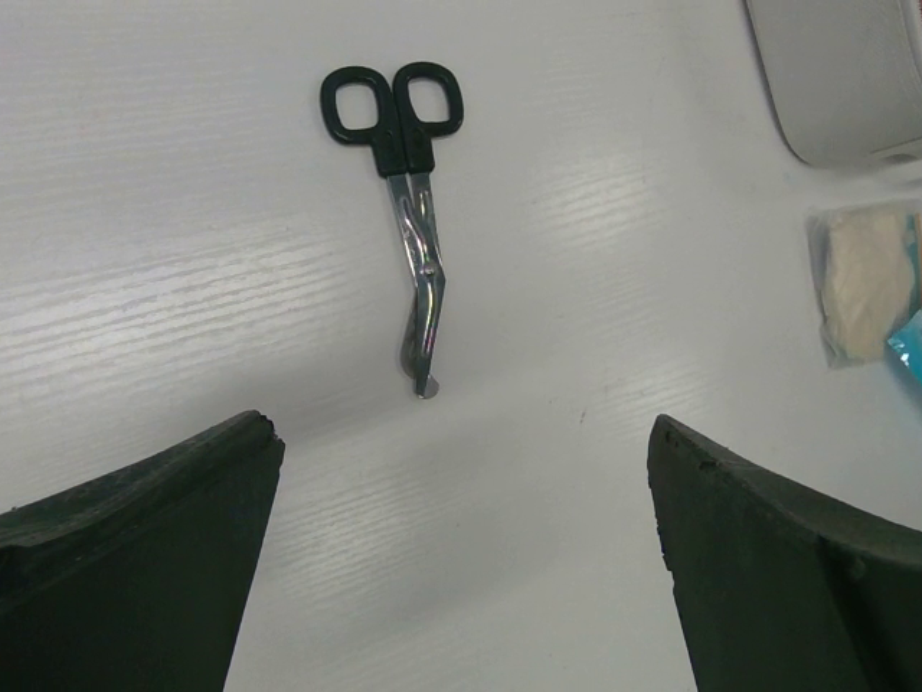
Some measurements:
What distance is the scissors from the camera at? Use m. Round it.
=> 0.27
Could you tell me how far to the left or right the scissors is from the fingers? Use m. Round it. Use signs: + is left.
=> 0.03
